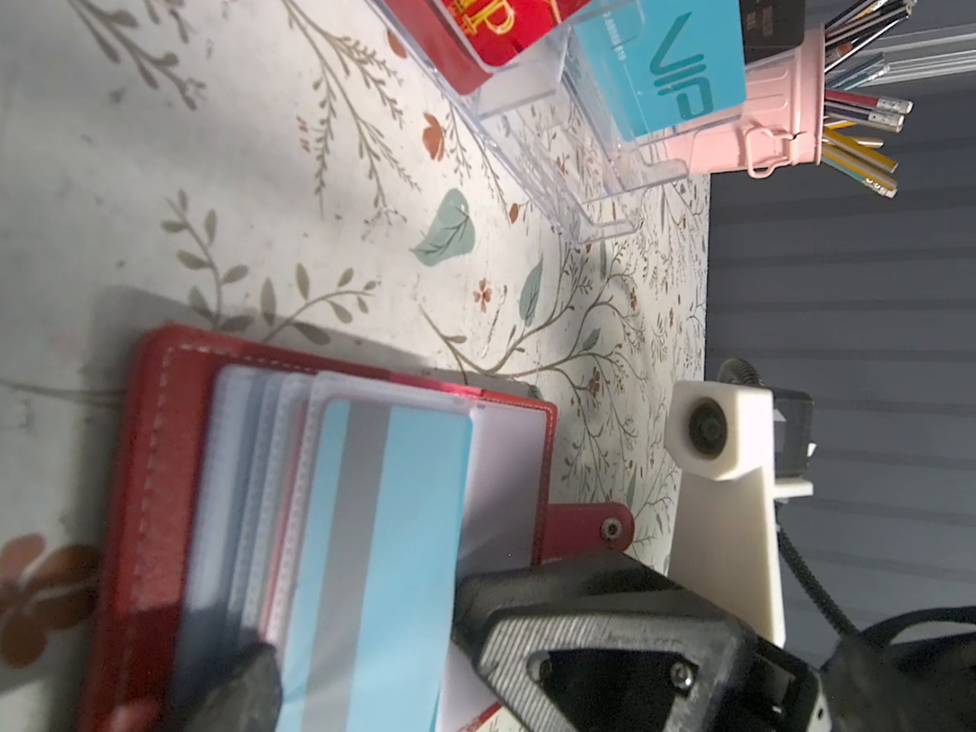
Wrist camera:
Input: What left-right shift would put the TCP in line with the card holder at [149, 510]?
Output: Left by 60 mm
